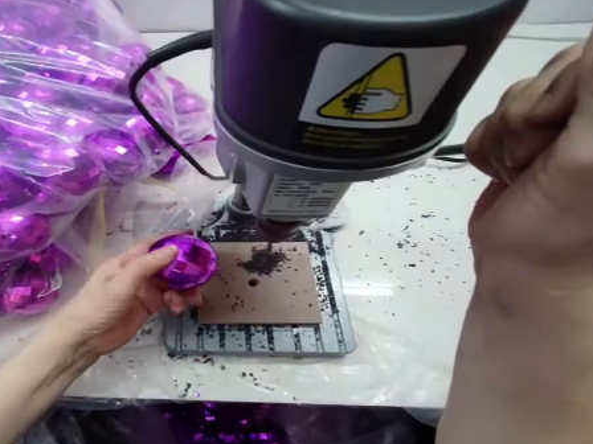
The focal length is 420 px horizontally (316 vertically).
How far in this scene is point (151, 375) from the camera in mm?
350

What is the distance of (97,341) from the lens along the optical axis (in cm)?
27.1

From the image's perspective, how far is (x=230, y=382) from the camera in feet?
1.195

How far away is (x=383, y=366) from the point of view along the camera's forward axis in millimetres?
406

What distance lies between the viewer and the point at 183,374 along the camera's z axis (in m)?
0.359

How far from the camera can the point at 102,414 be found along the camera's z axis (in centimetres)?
43.6

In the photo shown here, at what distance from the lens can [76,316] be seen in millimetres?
258

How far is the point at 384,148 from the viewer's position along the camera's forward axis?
0.164 metres

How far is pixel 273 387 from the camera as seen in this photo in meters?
0.372
